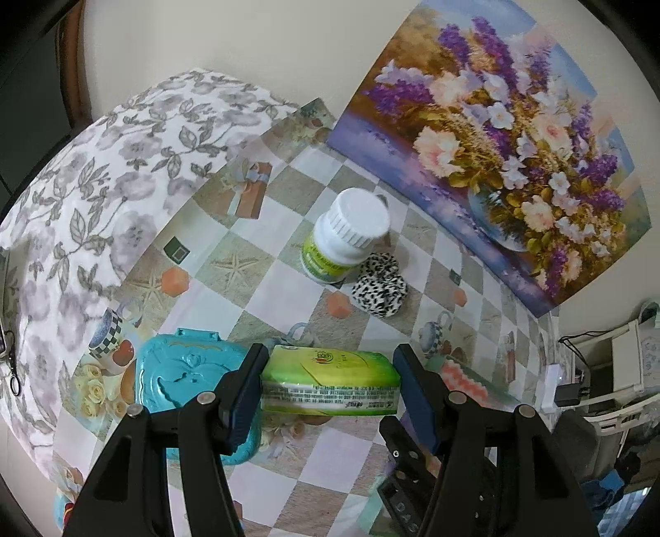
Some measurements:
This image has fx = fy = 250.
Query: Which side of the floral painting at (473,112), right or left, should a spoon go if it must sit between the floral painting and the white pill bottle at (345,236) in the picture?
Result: left
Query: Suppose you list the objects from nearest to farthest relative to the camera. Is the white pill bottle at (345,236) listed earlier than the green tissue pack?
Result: no
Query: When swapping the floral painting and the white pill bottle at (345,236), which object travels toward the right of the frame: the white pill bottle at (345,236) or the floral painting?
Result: the white pill bottle
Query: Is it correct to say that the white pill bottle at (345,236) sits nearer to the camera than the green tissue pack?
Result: no
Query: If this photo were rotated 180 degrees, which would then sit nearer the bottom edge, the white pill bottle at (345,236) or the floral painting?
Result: the floral painting
